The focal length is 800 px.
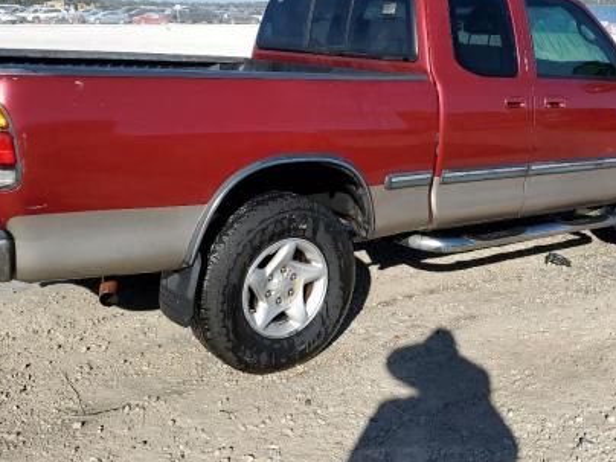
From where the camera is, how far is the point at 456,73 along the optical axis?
4441 mm

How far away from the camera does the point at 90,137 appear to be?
10.6ft

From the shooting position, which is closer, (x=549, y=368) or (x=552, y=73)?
(x=549, y=368)

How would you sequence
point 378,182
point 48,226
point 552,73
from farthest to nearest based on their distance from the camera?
point 552,73 > point 378,182 > point 48,226

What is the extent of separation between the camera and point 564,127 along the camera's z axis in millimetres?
5014

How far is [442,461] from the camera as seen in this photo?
3.34m

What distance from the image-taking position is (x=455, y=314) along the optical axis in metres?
4.87

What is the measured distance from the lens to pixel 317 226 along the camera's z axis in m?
4.05

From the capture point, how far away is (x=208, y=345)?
394 cm

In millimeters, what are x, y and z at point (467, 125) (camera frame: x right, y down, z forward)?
(894, -591, 4465)

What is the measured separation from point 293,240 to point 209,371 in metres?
0.78

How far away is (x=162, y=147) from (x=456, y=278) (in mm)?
2731

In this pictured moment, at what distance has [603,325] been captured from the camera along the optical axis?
4.78 meters

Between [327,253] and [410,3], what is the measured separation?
1540mm

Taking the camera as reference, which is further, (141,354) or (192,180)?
(141,354)

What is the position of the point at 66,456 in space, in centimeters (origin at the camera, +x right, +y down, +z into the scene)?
(-97, 90, 332)

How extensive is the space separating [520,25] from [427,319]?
1884 millimetres

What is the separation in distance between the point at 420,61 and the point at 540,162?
1.12 metres

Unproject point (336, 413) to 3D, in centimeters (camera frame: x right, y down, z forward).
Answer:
(13, 83, 370)

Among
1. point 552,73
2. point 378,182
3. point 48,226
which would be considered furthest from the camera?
point 552,73

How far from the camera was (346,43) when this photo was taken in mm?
4929

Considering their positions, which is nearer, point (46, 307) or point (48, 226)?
point (48, 226)

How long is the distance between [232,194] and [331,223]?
1.77 ft
